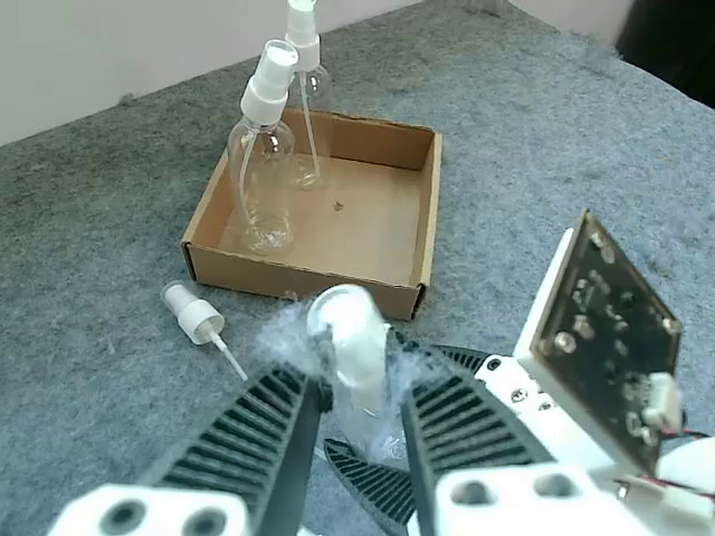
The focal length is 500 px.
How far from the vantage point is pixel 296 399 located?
0.356 ft

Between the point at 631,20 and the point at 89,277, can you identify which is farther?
the point at 631,20

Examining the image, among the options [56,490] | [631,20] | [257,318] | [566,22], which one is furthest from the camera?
[631,20]

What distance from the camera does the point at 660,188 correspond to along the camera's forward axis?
17.47 inches

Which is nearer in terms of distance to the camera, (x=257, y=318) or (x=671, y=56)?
(x=257, y=318)

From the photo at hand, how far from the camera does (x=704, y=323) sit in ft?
1.16

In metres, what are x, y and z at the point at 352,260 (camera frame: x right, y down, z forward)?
(-0.003, -0.004, 0.368)

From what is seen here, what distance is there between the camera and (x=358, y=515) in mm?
261

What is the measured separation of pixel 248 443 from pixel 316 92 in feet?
0.98

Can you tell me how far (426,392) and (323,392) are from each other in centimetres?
2.6

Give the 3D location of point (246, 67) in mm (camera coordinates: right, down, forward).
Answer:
(-114, -205, 522)

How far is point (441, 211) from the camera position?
40.9 centimetres

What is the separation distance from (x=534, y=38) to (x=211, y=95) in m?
0.39

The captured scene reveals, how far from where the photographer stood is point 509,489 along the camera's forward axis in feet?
0.25

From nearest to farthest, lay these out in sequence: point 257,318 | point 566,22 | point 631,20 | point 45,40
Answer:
point 257,318
point 45,40
point 566,22
point 631,20

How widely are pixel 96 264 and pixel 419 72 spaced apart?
14.57 inches

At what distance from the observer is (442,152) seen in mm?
456

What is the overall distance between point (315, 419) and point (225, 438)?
27mm

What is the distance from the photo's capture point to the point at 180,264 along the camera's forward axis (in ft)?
1.17

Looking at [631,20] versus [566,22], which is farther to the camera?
[631,20]

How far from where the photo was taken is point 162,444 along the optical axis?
277mm

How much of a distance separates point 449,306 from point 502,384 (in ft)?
0.59

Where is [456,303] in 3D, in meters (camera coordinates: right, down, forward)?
(0.069, 0.025, 0.351)
